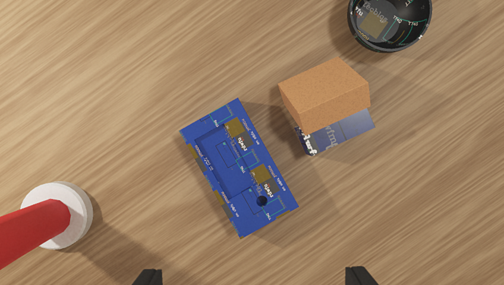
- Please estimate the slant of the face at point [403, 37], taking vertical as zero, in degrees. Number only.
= 37
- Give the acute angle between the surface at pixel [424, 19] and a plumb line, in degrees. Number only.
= 6
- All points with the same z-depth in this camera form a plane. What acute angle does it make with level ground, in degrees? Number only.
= 2
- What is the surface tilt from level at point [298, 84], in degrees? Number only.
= 51
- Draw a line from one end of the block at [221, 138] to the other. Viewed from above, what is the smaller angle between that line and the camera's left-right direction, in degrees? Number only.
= 61
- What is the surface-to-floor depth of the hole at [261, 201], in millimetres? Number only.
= 22
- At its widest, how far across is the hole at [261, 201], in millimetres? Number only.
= 14
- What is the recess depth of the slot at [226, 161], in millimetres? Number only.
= 6
